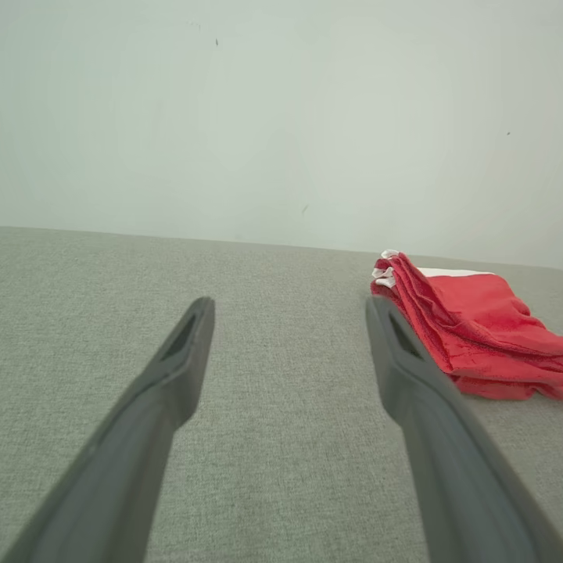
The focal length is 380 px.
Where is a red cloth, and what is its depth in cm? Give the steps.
Location: (506, 360)
Edge pixels: (387, 259), (561, 398)
Span in pixels = sqrt((561 - 387)^2 + (398 - 259)^2) = 223 px
True span: about 16.7 cm
Depth = focal length * true span / span in pixels = 380 * 16.7 / 223 = 28.5 cm
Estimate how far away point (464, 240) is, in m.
0.803
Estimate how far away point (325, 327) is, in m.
0.320
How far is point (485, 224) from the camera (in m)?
0.795
